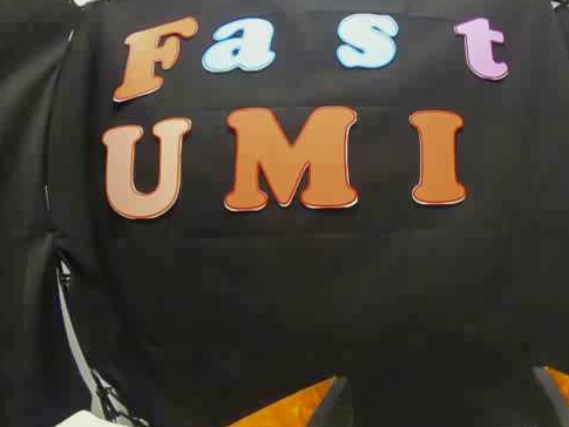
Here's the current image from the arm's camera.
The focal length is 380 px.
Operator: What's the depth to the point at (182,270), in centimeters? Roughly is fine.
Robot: 113 cm
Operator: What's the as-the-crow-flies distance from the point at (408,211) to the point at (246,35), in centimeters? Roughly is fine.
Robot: 84 cm
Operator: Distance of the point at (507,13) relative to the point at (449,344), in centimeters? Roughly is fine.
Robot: 141 cm
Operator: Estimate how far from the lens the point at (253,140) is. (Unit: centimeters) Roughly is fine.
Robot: 110 cm
